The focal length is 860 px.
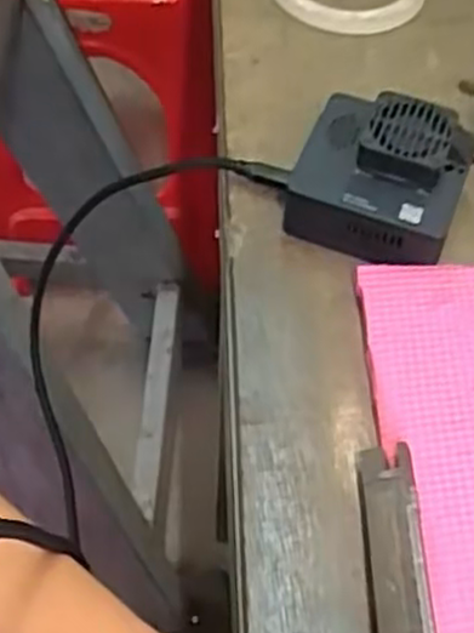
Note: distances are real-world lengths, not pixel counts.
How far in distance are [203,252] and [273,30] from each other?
68.1 centimetres

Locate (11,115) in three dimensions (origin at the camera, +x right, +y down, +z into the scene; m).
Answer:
(-0.207, -0.185, 0.822)

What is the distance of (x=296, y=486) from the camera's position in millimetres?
350

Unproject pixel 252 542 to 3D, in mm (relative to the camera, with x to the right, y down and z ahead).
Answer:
(6, 89, 337)

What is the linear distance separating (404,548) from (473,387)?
0.08 meters

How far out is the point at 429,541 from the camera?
327 millimetres

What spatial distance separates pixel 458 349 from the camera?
1.227 ft

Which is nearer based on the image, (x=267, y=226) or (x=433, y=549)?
(x=433, y=549)

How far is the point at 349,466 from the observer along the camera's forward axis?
0.36 meters

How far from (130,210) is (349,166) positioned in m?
0.59

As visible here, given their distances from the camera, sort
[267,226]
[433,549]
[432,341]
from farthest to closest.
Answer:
[267,226] → [432,341] → [433,549]

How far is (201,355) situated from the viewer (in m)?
1.19

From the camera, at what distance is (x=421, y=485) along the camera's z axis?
0.34 m

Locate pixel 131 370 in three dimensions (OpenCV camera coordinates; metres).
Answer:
(-0.144, 0.076, 1.201)

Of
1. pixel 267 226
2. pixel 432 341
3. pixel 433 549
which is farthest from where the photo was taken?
pixel 267 226

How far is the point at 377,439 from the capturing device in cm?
35.6

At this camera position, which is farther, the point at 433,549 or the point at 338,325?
the point at 338,325

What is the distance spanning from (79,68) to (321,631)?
1.910 ft

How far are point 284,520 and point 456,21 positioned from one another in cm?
33.2

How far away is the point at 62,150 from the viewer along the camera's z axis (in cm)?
83.9

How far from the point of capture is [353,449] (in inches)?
14.18

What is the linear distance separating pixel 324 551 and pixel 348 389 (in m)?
0.07

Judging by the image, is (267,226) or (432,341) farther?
(267,226)
